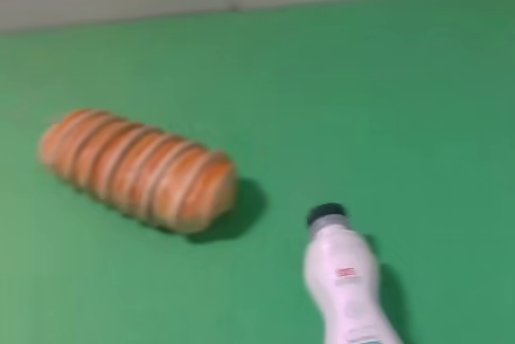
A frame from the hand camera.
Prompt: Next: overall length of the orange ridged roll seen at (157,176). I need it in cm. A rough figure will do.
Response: 14cm

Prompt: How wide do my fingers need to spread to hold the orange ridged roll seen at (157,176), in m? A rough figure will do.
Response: 0.06m

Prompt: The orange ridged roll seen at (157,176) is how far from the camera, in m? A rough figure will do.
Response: 0.44m

